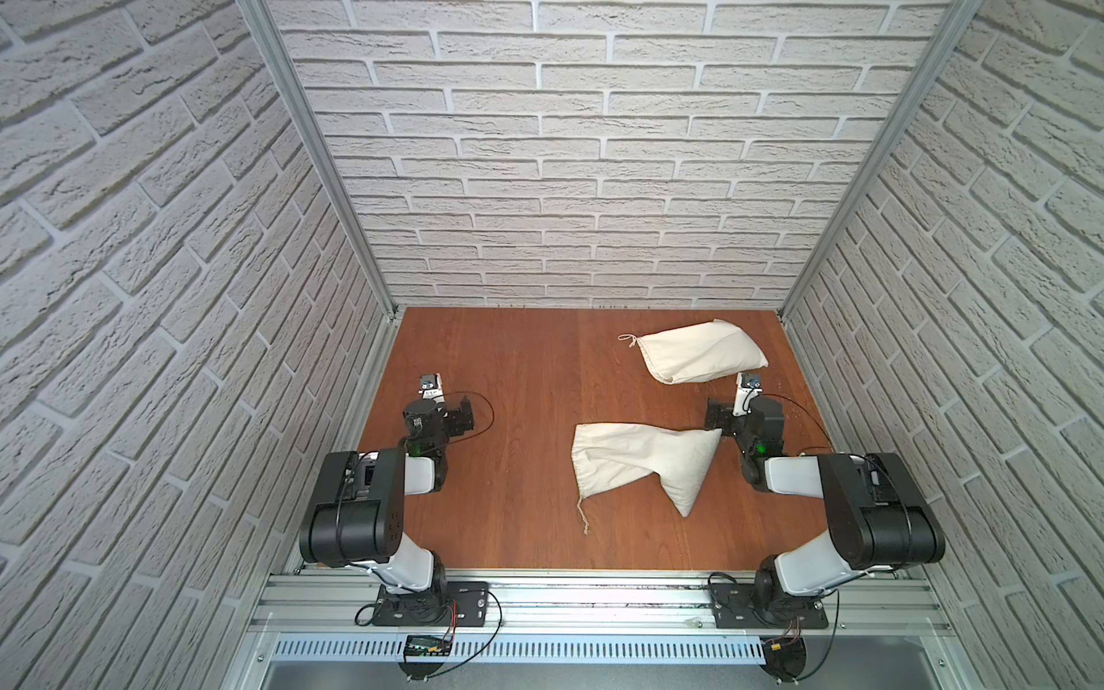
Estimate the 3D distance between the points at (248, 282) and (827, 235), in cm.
125.6
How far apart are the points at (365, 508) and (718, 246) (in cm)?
100.1
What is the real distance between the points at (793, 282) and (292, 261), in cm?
124.0
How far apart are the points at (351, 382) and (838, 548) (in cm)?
106.1
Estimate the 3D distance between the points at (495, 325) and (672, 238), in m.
0.538
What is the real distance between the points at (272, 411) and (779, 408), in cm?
93.0
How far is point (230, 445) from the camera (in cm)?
67.9
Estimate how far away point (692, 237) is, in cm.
108.1
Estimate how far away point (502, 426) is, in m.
0.992
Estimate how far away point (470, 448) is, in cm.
95.8
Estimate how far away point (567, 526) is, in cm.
84.7
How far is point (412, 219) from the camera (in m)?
1.043
